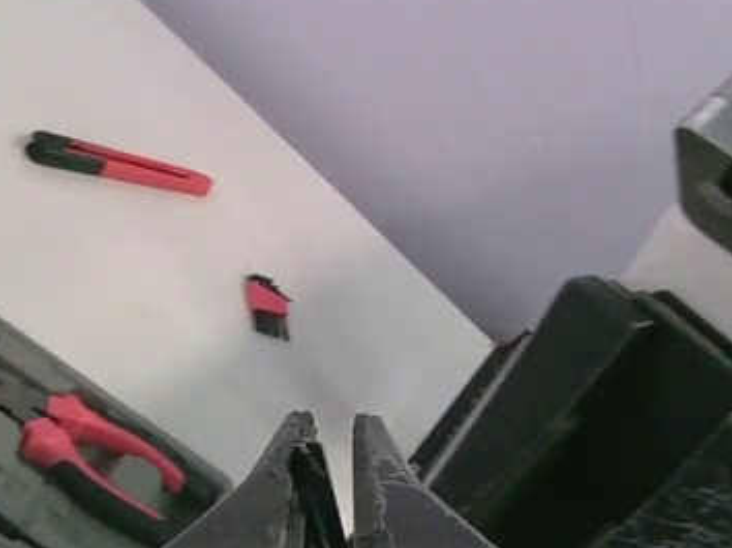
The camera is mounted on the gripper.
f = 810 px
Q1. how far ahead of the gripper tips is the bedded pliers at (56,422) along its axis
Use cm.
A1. Still 16.8 cm.

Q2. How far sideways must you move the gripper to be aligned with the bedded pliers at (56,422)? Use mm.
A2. It's 156 mm to the left.

